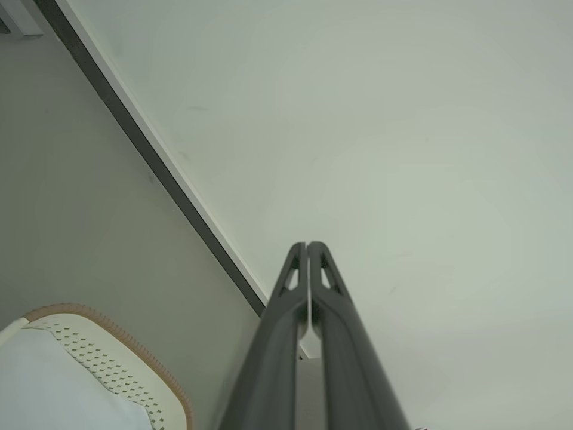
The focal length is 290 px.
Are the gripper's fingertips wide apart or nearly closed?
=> Nearly closed
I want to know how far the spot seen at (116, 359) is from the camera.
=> About 15.4 inches
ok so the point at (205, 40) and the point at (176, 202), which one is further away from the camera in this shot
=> The point at (176, 202)
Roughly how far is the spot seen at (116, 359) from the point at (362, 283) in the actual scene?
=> About 23.6 inches
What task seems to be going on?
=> The gripper is held over a mostly bare pale surface, and it isn't clear what it will do next.
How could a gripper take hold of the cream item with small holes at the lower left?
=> Pinch it by its rim
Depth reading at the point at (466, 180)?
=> About 24.0 inches
